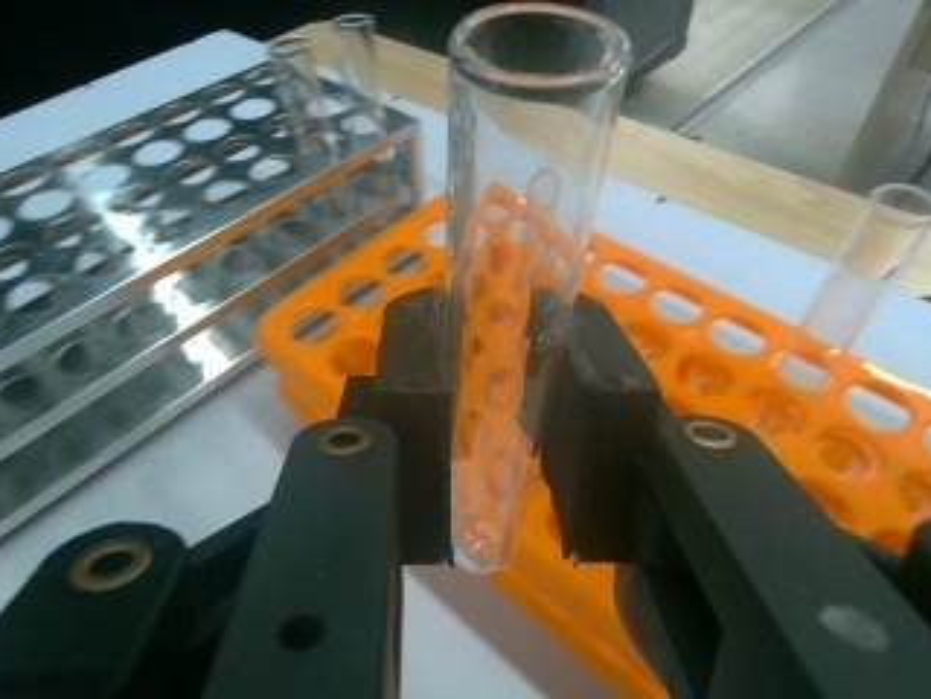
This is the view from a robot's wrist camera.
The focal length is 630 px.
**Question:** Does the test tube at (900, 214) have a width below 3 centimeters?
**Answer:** yep

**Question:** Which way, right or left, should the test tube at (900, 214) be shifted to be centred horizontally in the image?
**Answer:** left

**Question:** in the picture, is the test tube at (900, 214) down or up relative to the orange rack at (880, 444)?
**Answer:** up

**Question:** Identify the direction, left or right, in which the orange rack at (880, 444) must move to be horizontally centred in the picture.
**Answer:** left

